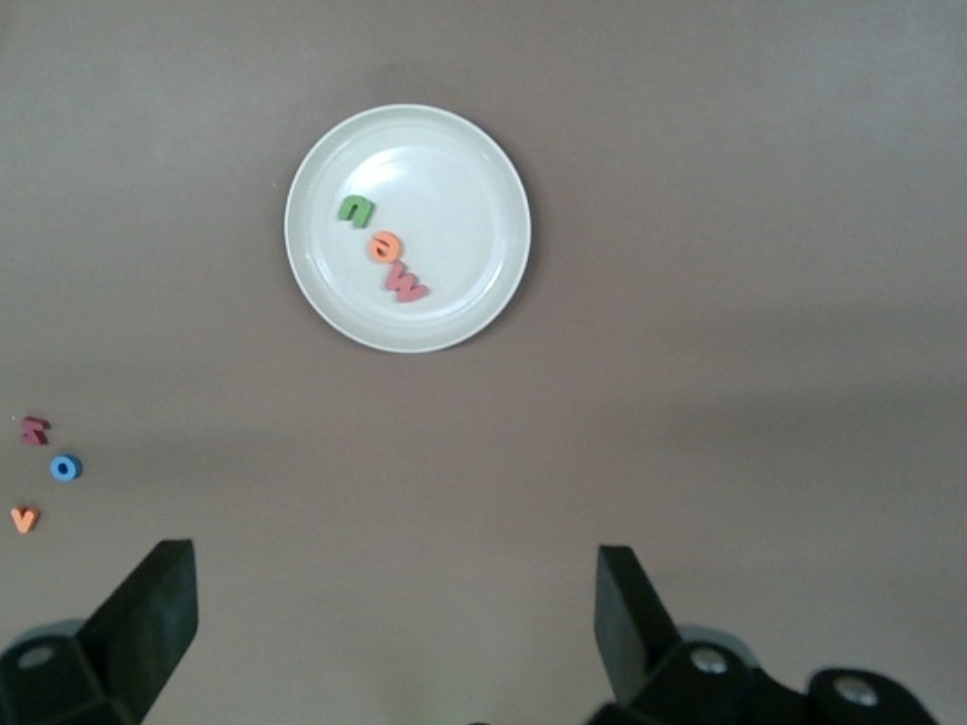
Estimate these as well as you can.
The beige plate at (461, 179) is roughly 19.9 cm across.
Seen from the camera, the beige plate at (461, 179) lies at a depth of 55.4 cm.
